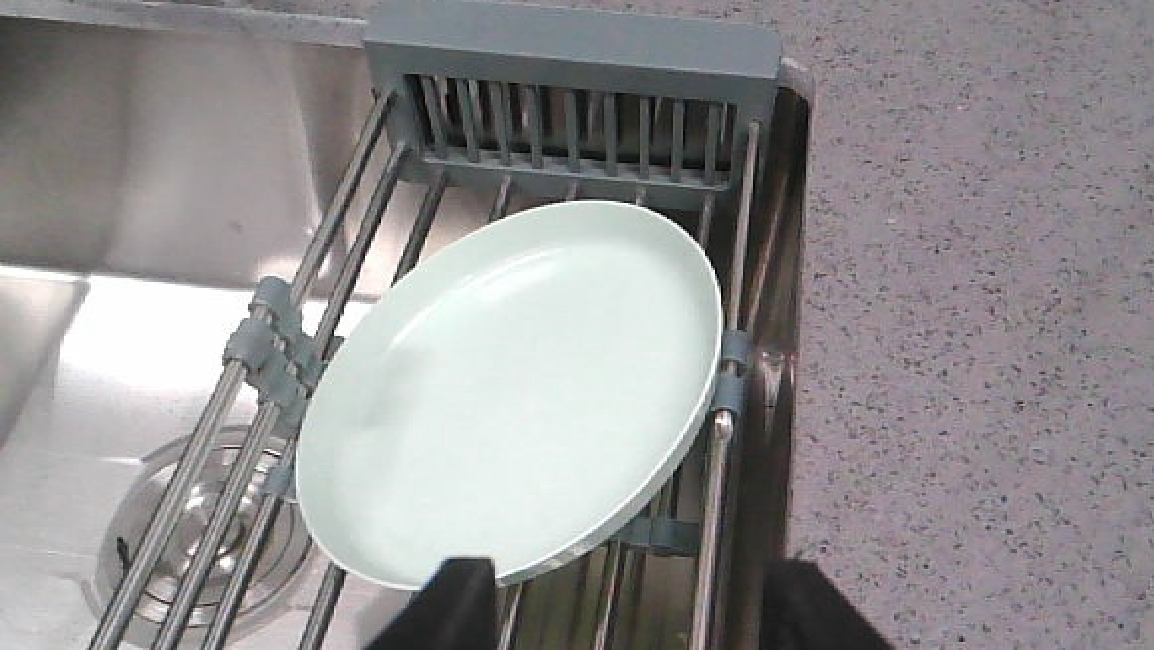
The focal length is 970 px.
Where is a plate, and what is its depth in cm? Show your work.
Location: (513, 400)
Opposite edges: (346, 568), (683, 231)
Span in pixels = sqrt((683 - 346)^2 + (568 - 231)^2) = 477 px
Physical span ≈ 17.8 cm
Distance = focal length * physical span / span in pixels = 970 * 17.8 / 477 = 36.2 cm
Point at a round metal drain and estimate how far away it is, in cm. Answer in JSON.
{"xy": [285, 553], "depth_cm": 58.9}
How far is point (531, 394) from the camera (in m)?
0.388
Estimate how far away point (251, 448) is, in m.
0.374
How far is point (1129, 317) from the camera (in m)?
0.357
